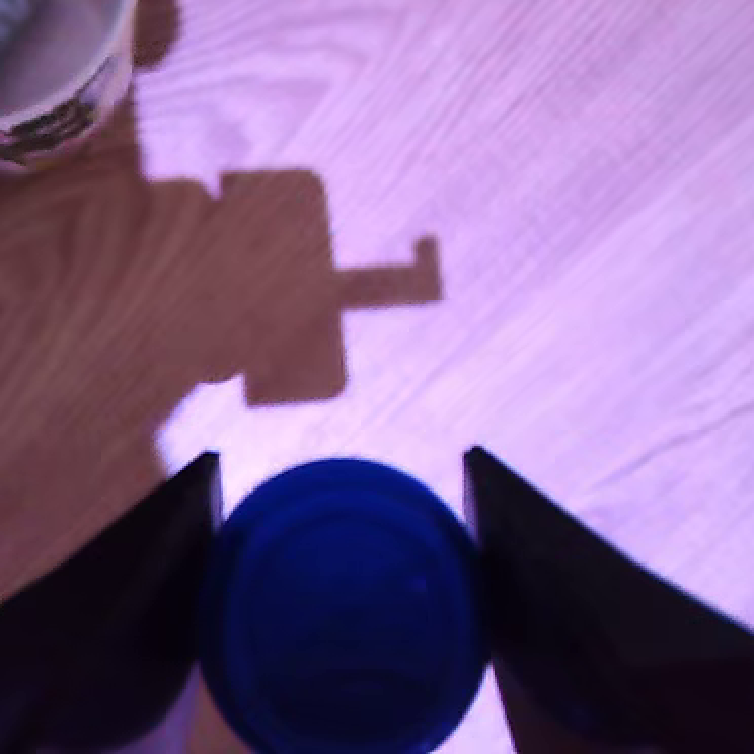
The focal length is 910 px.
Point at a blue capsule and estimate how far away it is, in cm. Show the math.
Position in the image: (339, 600)
Edges: (199, 606), (481, 606)
Size in pixels = 481 - 199 = 282 px
Physical size ~ 3.1 cm
Depth = focal length * physical size / size in pixels = 910 * 3.1 / 282 = 10.0 cm
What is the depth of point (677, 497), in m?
0.289
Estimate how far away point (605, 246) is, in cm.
29.3
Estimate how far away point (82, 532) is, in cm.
26.4
